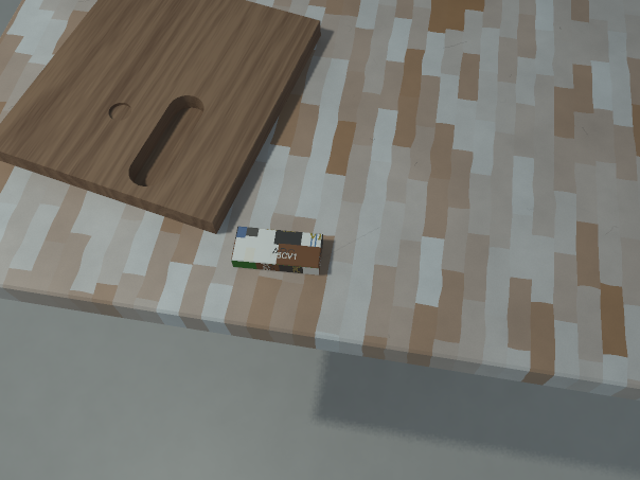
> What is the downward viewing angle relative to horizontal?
62°
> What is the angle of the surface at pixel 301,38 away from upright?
90°
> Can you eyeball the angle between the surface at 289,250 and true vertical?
90°
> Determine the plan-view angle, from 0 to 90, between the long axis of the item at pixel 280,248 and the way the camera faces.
82°
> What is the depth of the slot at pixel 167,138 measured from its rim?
1.5 cm
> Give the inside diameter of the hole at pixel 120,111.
1.8 cm
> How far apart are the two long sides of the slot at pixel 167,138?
2.9 cm
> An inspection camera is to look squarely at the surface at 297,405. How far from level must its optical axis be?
90°
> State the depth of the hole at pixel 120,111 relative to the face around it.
0.3 cm
